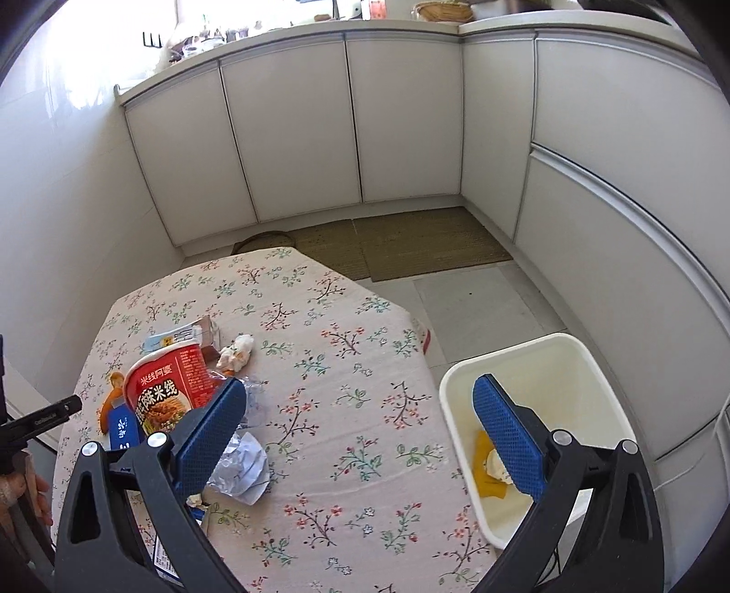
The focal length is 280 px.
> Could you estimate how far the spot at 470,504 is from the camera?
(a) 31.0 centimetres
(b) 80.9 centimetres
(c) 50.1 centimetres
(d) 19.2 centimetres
(d) 19.2 centimetres
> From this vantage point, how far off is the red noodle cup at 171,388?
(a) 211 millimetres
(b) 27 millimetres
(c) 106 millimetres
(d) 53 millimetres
(a) 211 millimetres
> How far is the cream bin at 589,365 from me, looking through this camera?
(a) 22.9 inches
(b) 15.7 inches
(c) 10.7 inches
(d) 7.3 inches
(c) 10.7 inches
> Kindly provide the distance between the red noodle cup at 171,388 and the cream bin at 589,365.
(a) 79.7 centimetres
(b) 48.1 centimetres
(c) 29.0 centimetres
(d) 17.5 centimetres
(b) 48.1 centimetres
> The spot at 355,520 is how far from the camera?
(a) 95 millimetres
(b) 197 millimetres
(b) 197 millimetres
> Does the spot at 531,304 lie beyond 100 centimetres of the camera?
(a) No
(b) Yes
(a) No
